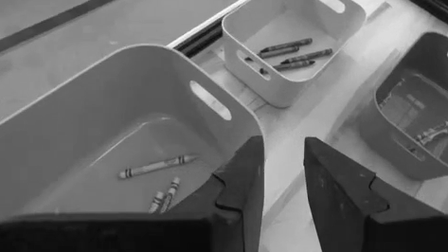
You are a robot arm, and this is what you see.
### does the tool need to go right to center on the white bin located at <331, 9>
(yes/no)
yes

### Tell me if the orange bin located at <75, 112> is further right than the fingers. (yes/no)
no

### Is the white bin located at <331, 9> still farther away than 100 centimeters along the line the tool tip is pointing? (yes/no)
no

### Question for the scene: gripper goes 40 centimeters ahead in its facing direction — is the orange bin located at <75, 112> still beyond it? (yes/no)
no

